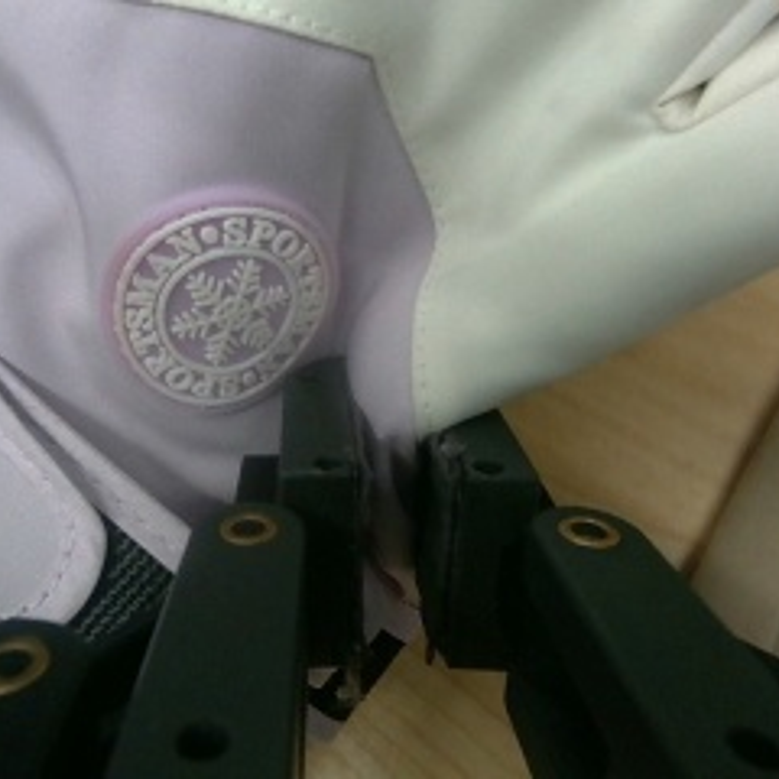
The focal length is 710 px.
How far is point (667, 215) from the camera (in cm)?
7.2
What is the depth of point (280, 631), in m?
0.055
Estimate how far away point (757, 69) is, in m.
0.069
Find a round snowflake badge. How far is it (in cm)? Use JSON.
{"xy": [228, 300], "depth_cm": 7.7}
